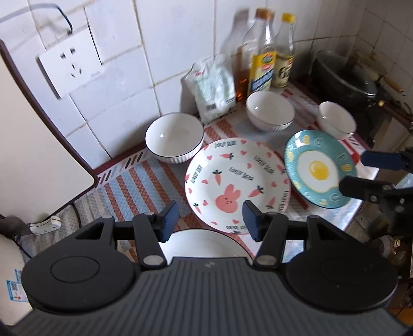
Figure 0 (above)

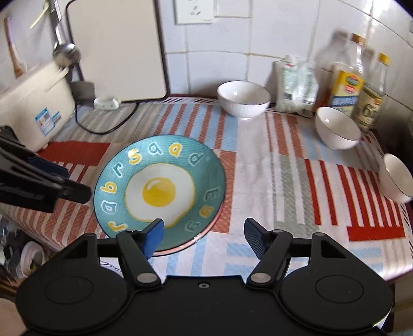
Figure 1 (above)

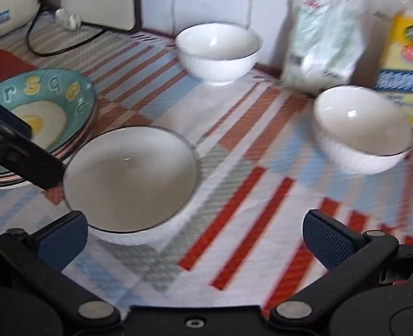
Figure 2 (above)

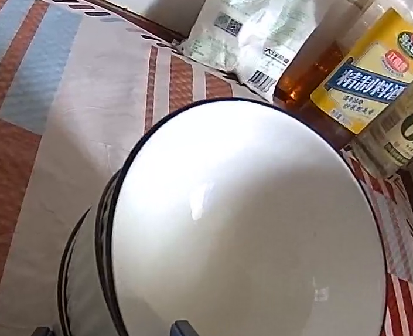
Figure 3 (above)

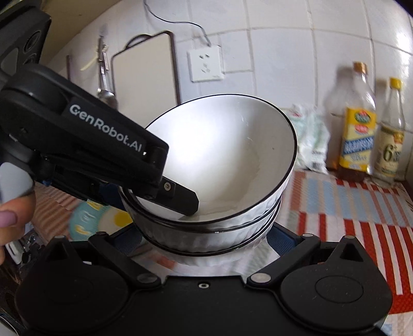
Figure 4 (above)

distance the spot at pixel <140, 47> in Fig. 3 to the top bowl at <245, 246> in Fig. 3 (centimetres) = 25
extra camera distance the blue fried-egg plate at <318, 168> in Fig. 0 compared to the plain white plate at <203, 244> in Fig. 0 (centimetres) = 9
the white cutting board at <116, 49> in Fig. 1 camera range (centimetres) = 37
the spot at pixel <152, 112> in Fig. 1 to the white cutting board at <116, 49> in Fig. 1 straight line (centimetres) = 20
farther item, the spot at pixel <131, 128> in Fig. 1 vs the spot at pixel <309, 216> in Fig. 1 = spot at pixel <131, 128> in Fig. 1
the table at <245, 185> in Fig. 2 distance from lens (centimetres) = 34
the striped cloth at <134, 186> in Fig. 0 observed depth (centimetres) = 38
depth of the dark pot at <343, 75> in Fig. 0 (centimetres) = 48
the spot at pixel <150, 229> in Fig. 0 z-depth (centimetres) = 8
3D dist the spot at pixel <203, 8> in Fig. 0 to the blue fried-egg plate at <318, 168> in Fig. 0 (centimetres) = 41
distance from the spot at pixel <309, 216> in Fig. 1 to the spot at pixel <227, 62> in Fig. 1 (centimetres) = 39
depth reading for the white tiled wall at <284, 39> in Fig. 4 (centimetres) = 32
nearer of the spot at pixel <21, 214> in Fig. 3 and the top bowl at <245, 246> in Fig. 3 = top bowl at <245, 246> in Fig. 3
